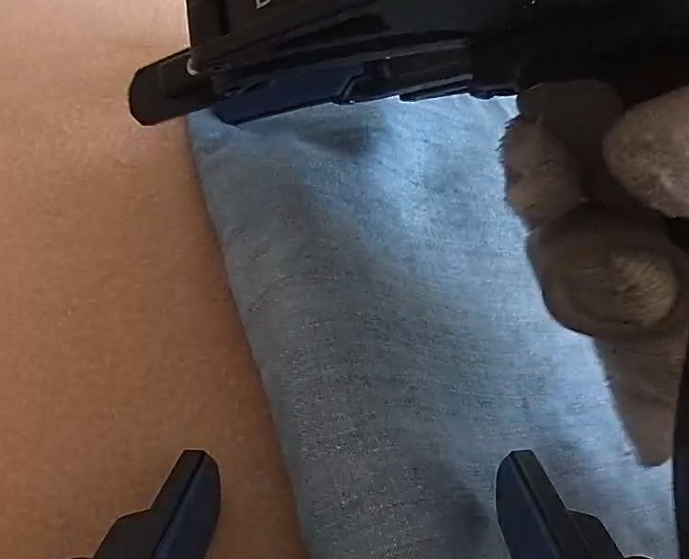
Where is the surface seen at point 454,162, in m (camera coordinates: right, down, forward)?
(0.040, -0.043, 0.206)

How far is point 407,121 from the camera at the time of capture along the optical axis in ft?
0.69

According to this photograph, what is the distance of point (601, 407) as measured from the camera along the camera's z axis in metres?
0.16

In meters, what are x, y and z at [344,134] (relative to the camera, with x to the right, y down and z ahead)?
(0.000, -0.050, 0.193)

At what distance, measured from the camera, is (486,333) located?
6.43 inches

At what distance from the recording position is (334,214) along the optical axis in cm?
17.0

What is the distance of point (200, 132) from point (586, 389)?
0.502 feet

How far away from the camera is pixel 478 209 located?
0.20 meters

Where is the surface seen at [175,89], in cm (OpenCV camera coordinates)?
(-5.0, -5.7, 15.8)

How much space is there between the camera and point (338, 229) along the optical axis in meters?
0.17

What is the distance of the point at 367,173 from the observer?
0.18 meters

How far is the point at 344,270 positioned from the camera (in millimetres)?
159

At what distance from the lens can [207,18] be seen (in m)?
0.10
